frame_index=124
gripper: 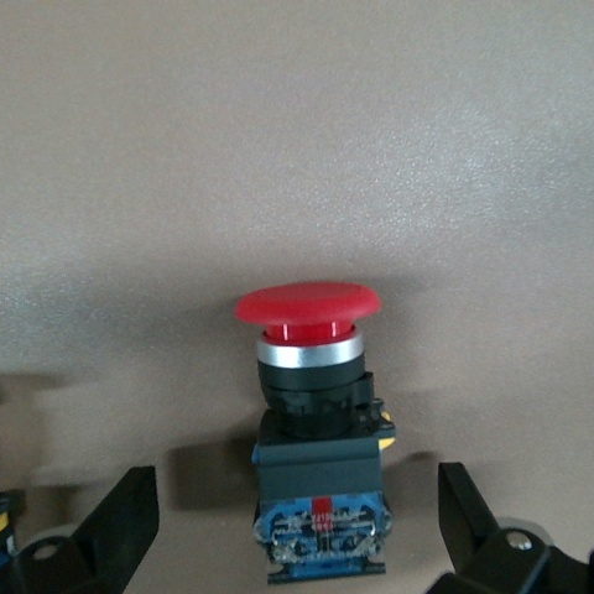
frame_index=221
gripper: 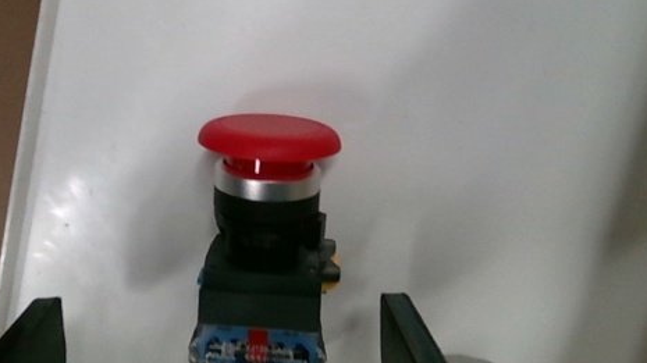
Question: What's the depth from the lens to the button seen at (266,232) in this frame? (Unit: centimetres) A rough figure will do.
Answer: around 19 cm

